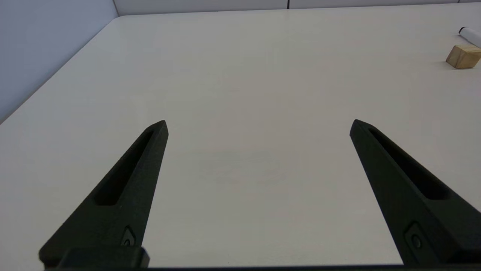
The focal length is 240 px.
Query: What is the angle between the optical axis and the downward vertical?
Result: Roughly 48°
